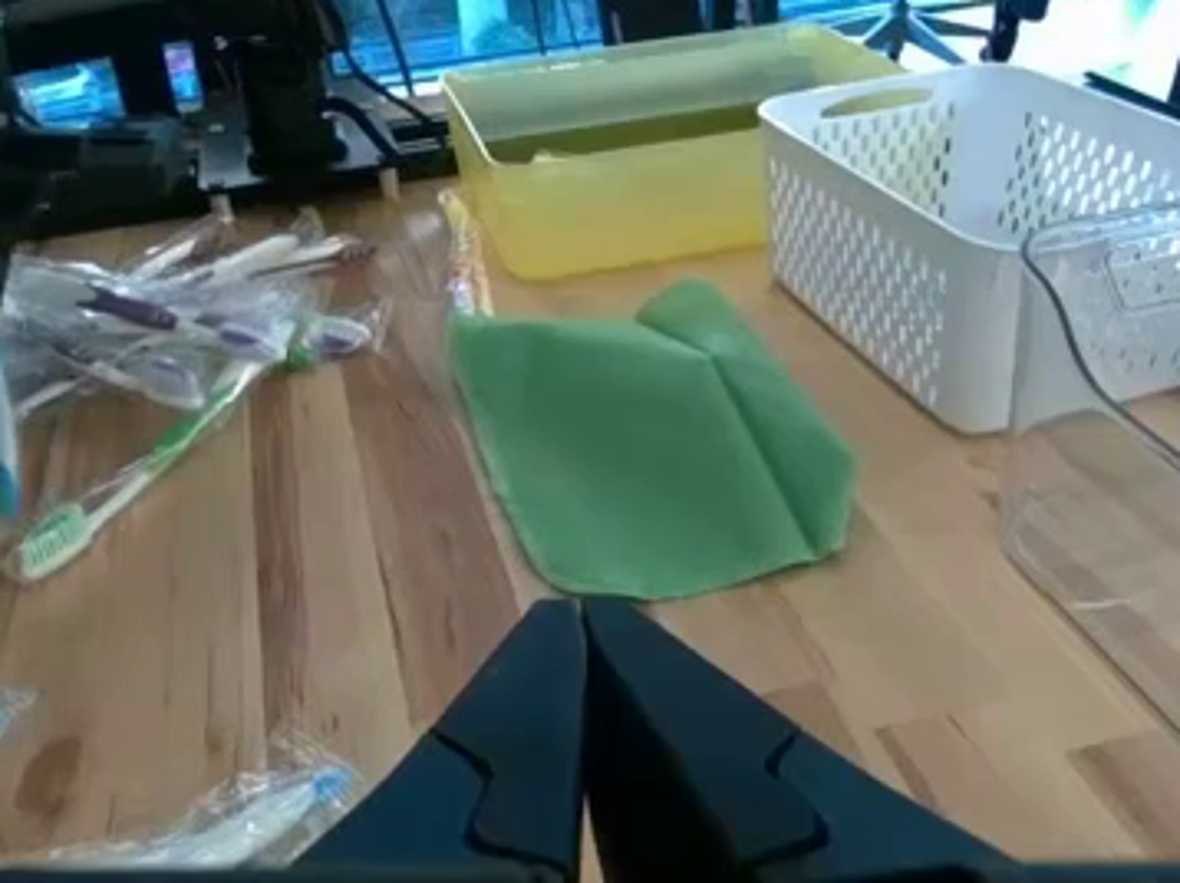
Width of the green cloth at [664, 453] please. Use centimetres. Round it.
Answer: 13 cm
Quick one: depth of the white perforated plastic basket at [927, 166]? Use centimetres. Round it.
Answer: 55 cm
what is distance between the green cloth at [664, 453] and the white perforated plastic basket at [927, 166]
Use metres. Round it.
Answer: 0.26 m
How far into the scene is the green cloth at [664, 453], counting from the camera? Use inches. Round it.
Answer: 16 in
